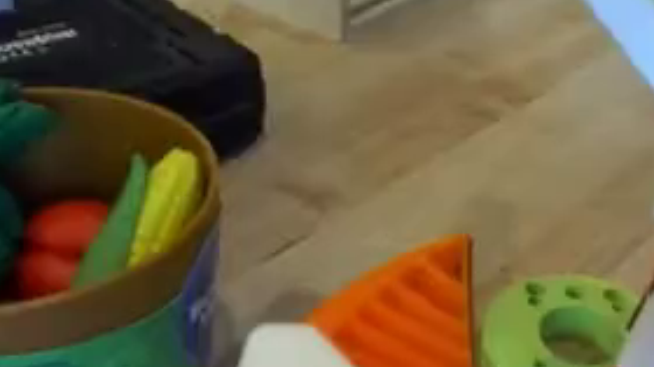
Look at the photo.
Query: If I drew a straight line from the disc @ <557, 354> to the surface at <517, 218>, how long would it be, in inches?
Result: about 4.3 inches
